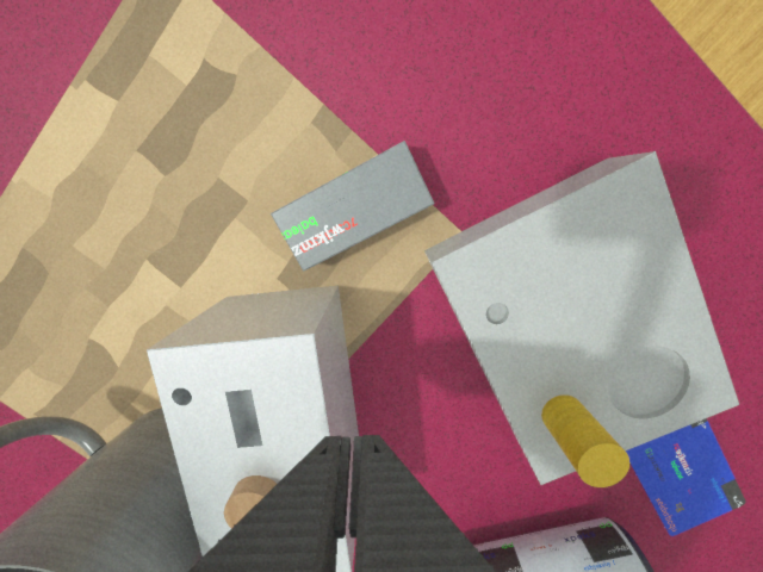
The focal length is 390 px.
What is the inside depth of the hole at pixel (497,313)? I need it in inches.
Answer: 0.2 inches
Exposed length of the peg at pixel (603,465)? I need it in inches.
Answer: 1.6 inches
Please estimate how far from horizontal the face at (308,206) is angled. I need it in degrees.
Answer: 0°
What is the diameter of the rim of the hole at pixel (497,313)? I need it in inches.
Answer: 0.4 inches
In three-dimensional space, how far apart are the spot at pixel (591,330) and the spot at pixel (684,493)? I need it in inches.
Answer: 6.6 inches
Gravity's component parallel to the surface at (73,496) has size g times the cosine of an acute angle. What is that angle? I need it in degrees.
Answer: 1°
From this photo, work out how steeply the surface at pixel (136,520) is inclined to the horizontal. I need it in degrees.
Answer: 89°
